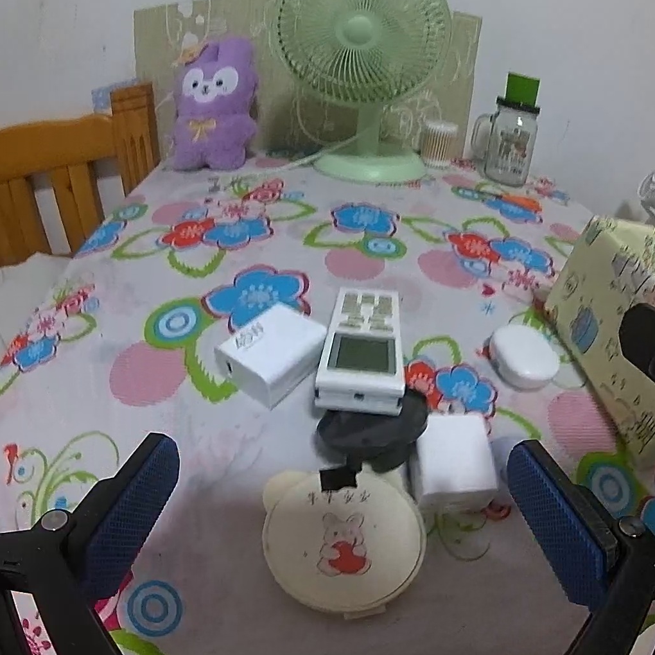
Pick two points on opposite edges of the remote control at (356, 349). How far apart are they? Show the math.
Real size ~ 4.4 cm
Edges: (323, 346), (401, 354)
Size in pixels = sqrt((401 - 323)**2 + (354 - 346)**2) = 78 px
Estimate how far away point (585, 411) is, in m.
0.227
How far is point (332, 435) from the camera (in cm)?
18.4
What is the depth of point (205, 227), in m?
0.399
